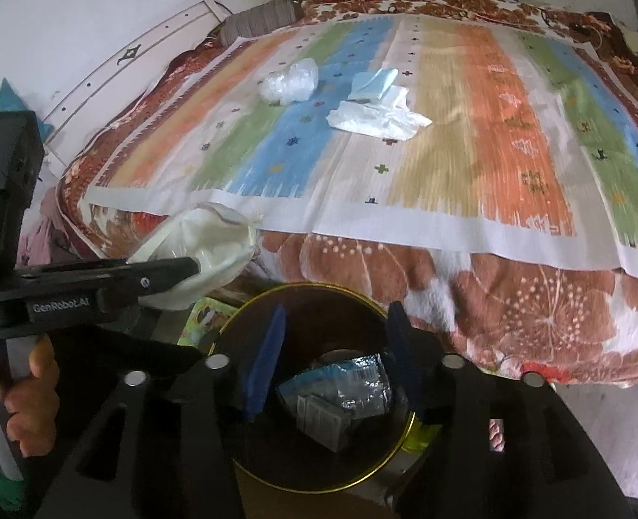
which of the grey pillow at (259, 20) and the small grey box at (319, 418) does the camera see from farther away Answer: the grey pillow
The white crumpled sheet at (375, 119) closer than pixel (147, 123)? Return a boolean. Answer: true
quick q: the brown floral blanket at (523, 298) farther from cam than the striped cover at (477, 131)? Return a boolean. Answer: false
Which is closer to the camera if you compare pixel (223, 172) and pixel (353, 206)? Answer: pixel (353, 206)
Need the closer of pixel (376, 198) and pixel (354, 376) to the camera. Answer: pixel (376, 198)
Which is farther from the spot the photo was taken from, the light blue packet at (375, 80) or pixel (553, 205)? Answer: the light blue packet at (375, 80)
What is the distance between the camera and pixel (549, 115)? Round it. Answer: 30 centimeters
